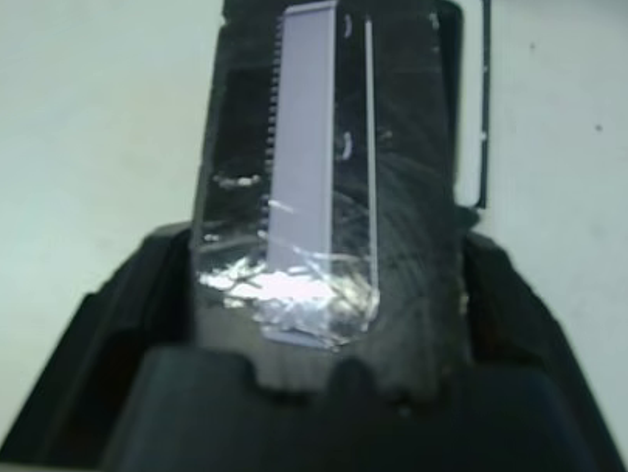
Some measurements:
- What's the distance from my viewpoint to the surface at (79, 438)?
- 62 mm
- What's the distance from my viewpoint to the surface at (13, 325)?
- 126 mm
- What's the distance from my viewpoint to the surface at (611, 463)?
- 60 mm
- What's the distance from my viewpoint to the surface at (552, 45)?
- 220 mm
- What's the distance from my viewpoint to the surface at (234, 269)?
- 90 mm
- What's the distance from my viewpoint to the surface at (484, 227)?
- 166 mm
